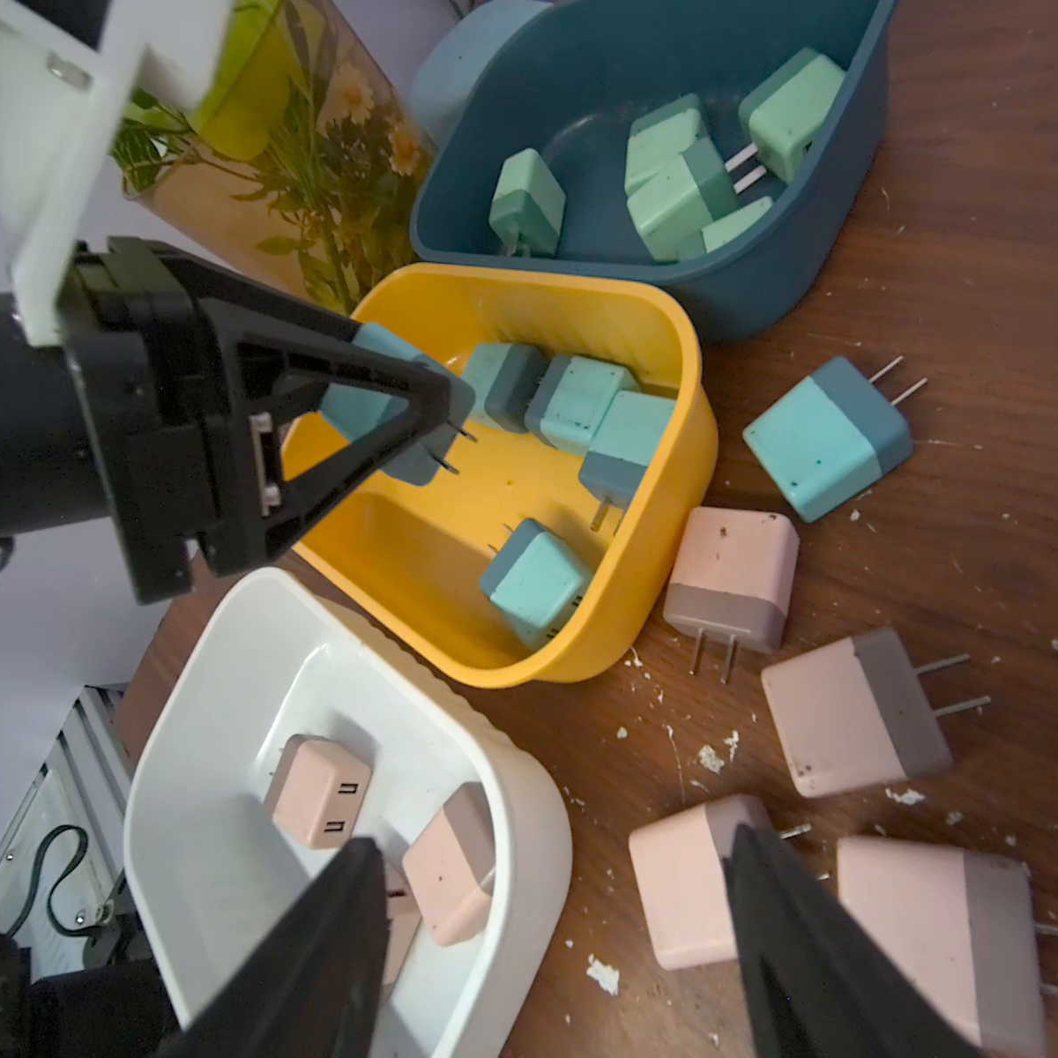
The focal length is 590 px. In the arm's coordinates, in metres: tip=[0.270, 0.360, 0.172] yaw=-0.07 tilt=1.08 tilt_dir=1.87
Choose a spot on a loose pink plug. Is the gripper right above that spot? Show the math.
Loose pink plug: pixel (677, 880)
Spot straight below the gripper: (783, 882)
Error right in the picture ≈ -0.028 m
Error up in the picture ≈ 0.000 m
Picture right, in the arm's axes = (cos(yaw), sin(yaw)) = (cos(-0.07), sin(-0.07)) = (0.998, -0.070)
Picture up, in the arm's axes = (-sin(yaw), cos(yaw)) = (0.070, 0.998)
Move = error right × picture right + error up × picture up = -0.028 × (0.998, -0.070) + 0.000 × (0.070, 0.998) = (-0.028, 0.002) m
Target = tip + move = (0.270, 0.360) + (-0.028, 0.002) = (0.242, 0.362) m
Length of the move = √((-0.028)² + 0.002²) = 0.028 m
Lined up (within 0.02 m)? 0.028 ≥ 0.02, so no
